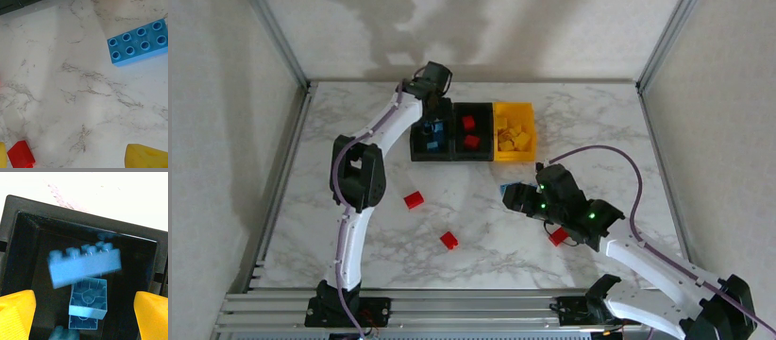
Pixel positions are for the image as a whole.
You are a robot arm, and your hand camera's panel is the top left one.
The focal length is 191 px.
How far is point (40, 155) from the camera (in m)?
0.280
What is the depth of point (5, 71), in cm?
35.1
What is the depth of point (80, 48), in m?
0.269
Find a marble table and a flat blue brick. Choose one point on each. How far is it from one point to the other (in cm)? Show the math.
Marble table: pixel (70, 98), depth ≈ 26.6 cm
Flat blue brick: pixel (140, 43), depth ≈ 20.6 cm
Difference across the image ≈ 9.8 cm
Depth difference = 26.6 - 20.6 = 6.0 cm
Distance = √(difference across the image² + depth difference²) = √(9.8² + 6.0²) = 11.5 cm
